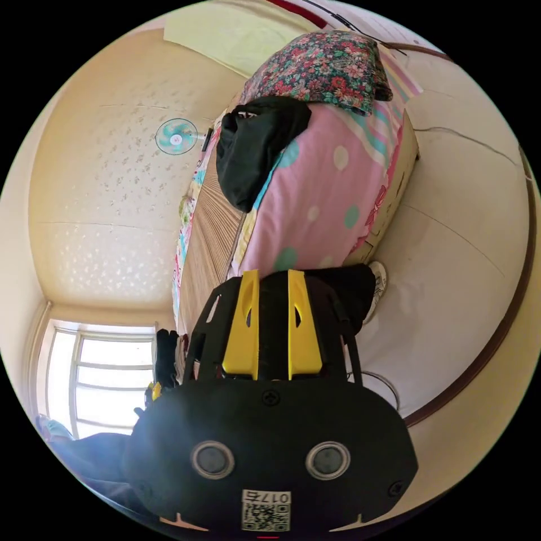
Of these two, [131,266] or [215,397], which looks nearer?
[215,397]

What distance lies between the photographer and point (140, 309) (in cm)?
209.9

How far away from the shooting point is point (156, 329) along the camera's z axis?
2.036 metres

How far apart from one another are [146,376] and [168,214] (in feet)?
7.557

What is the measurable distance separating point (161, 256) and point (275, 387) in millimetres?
2357

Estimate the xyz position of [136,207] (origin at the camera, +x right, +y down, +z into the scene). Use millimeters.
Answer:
(-1565, -791, 1347)

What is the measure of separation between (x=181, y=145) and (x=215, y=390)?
5.922 feet

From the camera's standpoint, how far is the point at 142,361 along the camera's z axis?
1.753 meters

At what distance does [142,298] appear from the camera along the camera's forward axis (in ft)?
6.646

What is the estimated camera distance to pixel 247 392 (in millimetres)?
45

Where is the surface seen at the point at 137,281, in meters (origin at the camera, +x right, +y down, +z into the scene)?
(-1.958, 0.085, 1.843)

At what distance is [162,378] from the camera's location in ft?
2.294

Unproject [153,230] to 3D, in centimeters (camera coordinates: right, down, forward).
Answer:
(-146.0, -56.4, 160.6)

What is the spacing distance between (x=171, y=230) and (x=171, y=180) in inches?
24.70

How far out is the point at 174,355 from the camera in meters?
0.901

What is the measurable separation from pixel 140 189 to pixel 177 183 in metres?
0.443

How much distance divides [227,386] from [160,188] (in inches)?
81.96

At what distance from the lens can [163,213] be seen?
1.558 m

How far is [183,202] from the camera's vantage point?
1.410 metres

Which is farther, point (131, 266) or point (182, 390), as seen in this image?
point (131, 266)
